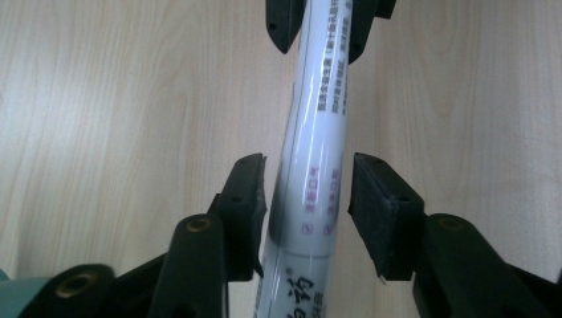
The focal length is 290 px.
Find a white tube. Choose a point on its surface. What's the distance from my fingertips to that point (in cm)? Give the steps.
Where the fingertips would meet: pixel (305, 178), depth ≈ 11.4 cm
White tube: pixel (312, 164), depth ≈ 7.2 cm
Ahead = object depth − fingertip depth = 7.2 − 11.4 = -4.2 cm
Right of the fingertips ≈ -0.2 cm
Down from the fingertips ≈ -0.6 cm
Straight-line distance = √(ahead² + right² + down²) = √((-4.2)² + (-0.2)² + (-0.6)²) = 4.2 cm
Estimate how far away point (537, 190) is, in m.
0.141
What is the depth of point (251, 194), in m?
0.078
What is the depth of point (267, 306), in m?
0.078
